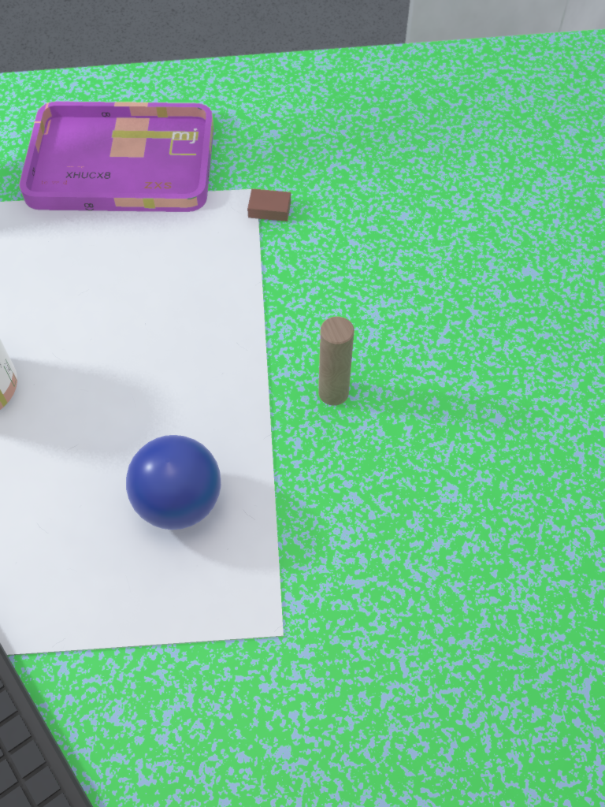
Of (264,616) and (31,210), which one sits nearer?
(264,616)

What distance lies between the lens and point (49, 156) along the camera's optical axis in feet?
2.761

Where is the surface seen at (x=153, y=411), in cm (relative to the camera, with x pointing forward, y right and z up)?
(70.1, -11.7, -0.6)

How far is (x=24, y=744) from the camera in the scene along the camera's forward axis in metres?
0.560

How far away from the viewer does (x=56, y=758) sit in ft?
1.822

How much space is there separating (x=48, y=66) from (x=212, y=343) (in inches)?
59.54

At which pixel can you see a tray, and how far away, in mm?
(119,157), 841 mm

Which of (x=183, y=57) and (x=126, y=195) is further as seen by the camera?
(x=183, y=57)

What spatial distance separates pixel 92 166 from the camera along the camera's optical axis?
2.739 feet

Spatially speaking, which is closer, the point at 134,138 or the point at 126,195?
the point at 126,195

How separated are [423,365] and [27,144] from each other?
1.448 feet

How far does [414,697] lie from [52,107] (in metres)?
0.632

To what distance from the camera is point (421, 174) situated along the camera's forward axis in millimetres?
837

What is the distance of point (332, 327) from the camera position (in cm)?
63.9

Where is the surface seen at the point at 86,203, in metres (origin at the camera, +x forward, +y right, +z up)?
(0.802, -0.194, 0.179)

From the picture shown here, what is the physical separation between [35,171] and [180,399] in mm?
289

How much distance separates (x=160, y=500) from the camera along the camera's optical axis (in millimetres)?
601

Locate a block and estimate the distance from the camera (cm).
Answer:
(269, 205), 79.7 cm

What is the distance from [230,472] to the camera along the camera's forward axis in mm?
674
